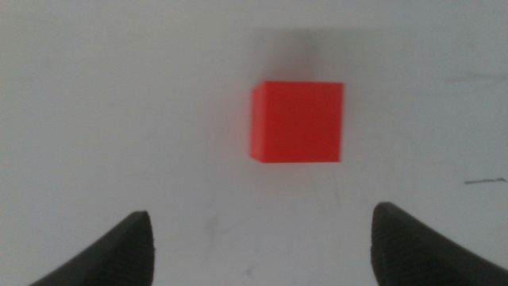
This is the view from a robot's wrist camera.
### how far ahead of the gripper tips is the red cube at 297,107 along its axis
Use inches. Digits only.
4.7

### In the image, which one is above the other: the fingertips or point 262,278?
the fingertips

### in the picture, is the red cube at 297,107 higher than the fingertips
yes

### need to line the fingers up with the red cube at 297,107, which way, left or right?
right

